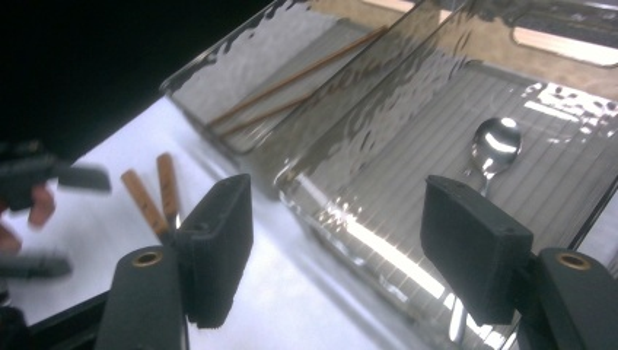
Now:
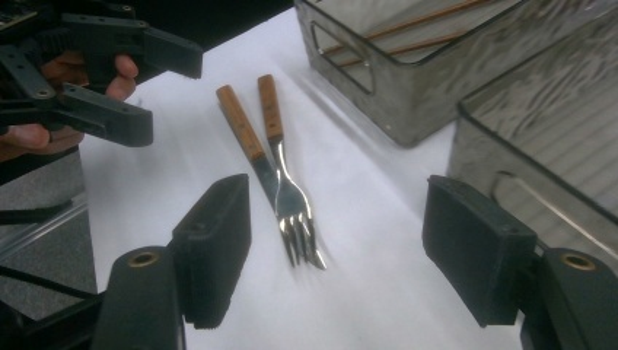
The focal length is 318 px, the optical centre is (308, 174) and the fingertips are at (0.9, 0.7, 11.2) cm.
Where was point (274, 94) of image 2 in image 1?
[171, 170]
